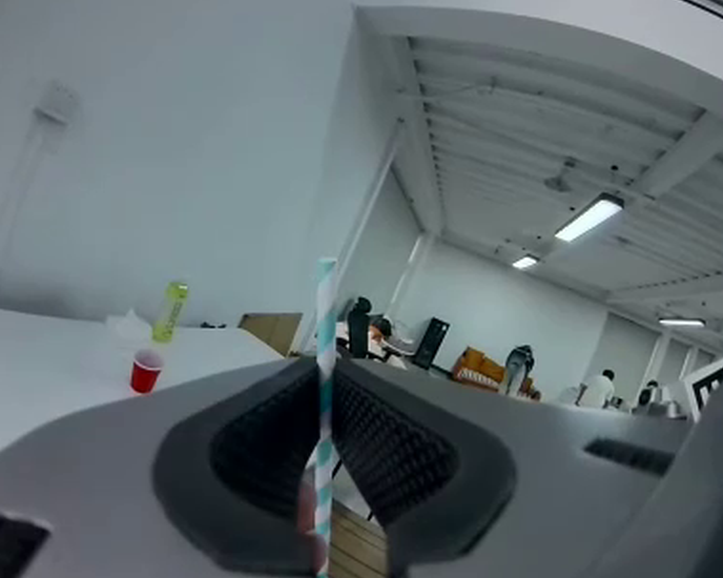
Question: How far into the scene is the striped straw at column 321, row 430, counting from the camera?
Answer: 4.5 in

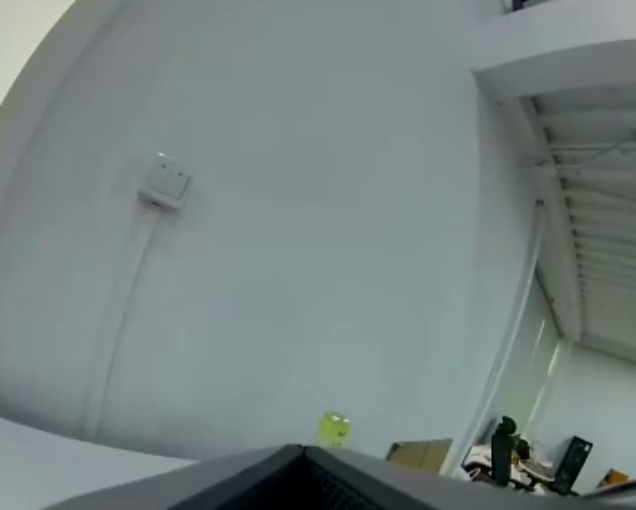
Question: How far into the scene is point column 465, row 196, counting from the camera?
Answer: 41.5 in

